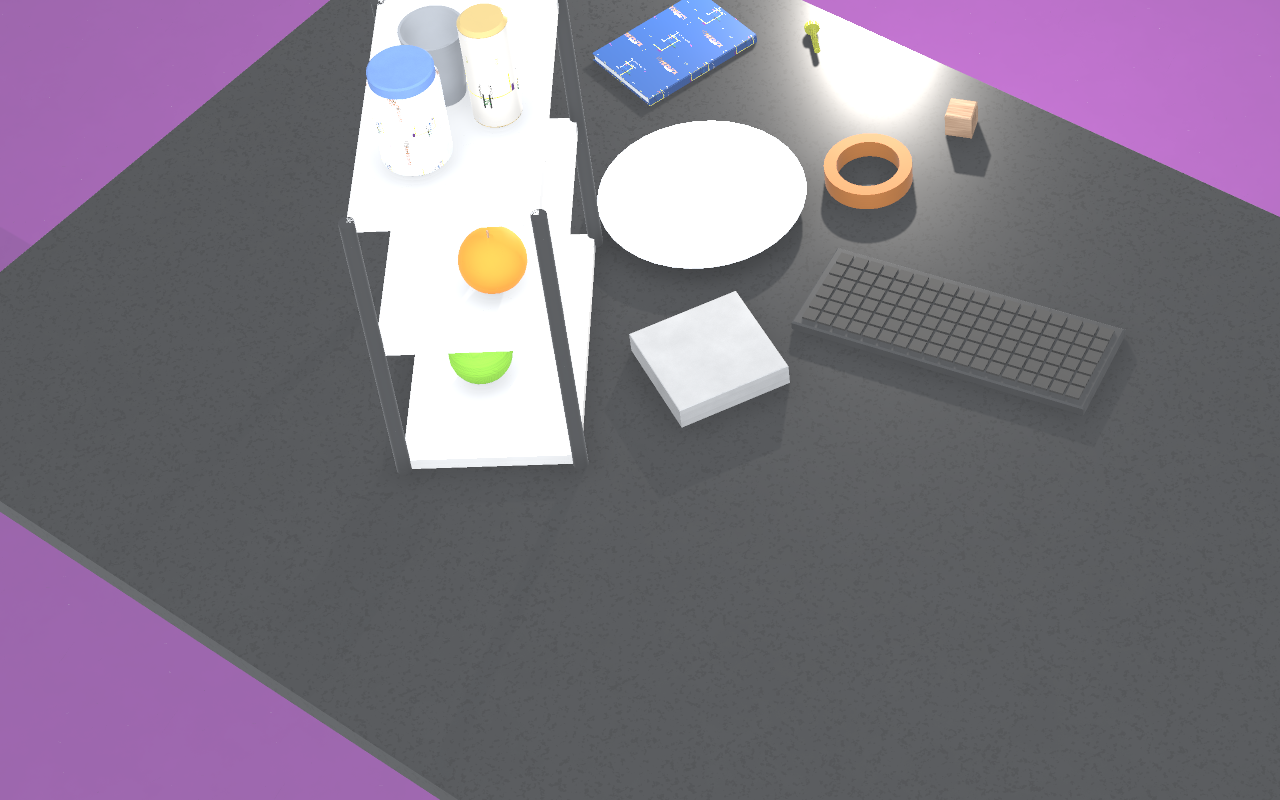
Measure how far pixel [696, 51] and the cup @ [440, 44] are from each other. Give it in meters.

0.7

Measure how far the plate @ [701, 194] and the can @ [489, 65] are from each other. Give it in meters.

0.6

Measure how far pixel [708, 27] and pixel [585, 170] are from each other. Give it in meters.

0.4

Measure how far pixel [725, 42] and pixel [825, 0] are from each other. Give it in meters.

1.0

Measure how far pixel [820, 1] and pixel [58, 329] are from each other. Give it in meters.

1.6

